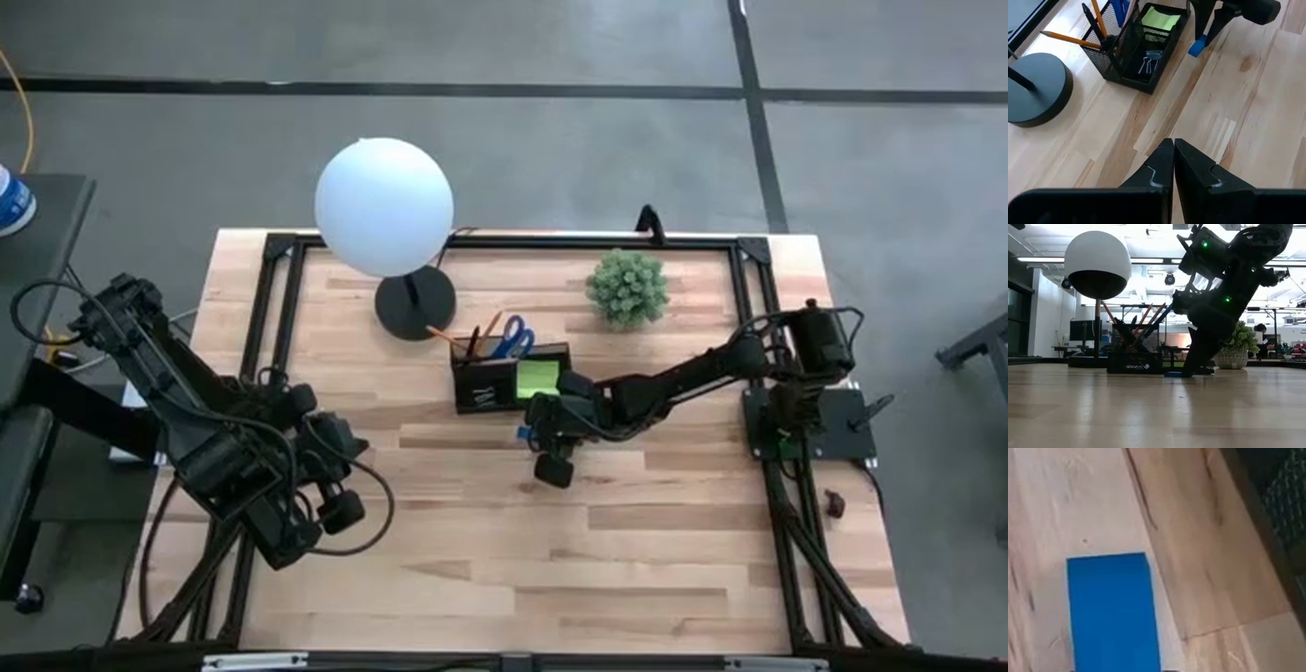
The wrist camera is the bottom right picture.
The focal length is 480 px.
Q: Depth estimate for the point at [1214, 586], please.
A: 12 cm
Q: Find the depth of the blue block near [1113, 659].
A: 10 cm
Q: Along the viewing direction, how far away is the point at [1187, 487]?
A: 13 cm
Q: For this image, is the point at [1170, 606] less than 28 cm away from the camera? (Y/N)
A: Y
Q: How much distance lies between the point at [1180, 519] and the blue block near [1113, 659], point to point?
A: 4 cm
